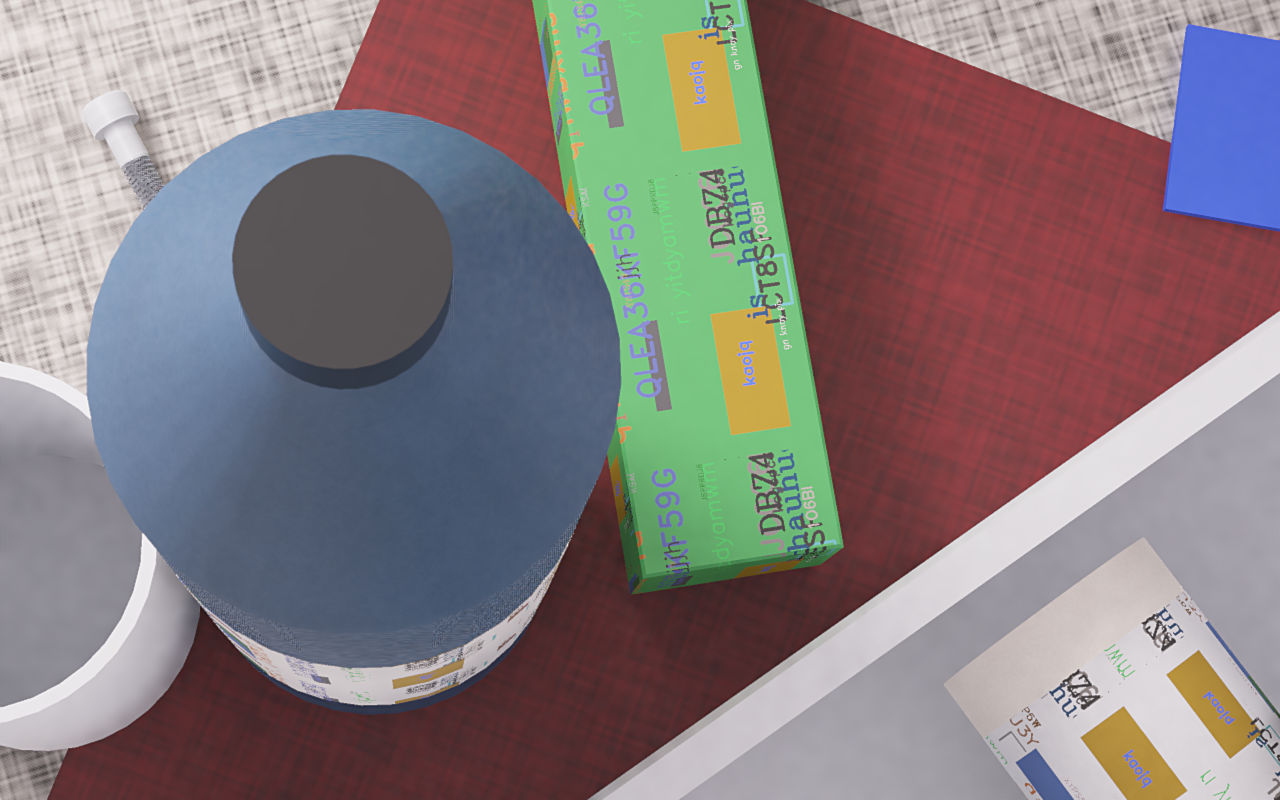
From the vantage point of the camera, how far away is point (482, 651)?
56.4 centimetres

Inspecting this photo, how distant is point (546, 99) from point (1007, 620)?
0.178 meters

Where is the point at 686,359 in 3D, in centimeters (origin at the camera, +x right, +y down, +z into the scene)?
(1.1, -1.0, 64.5)

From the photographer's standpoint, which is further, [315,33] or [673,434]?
[315,33]

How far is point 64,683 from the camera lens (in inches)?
21.55

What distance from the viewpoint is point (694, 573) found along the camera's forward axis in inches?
25.42

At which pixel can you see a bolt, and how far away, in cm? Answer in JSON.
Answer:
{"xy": [124, 141], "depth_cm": 67.4}

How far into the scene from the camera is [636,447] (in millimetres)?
641

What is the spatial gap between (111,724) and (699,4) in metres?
0.225

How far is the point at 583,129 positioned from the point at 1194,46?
0.172 metres

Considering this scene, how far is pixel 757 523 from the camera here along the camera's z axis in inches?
25.20

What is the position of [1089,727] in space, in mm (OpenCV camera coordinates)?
(97, 71, 581)

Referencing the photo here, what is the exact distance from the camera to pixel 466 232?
40.6cm

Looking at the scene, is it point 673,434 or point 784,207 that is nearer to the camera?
point 673,434

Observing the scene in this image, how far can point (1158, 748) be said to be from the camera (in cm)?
57.8

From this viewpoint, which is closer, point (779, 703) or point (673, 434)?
point (779, 703)

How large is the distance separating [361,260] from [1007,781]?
0.350 m

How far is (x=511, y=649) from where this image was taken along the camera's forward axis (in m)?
0.665
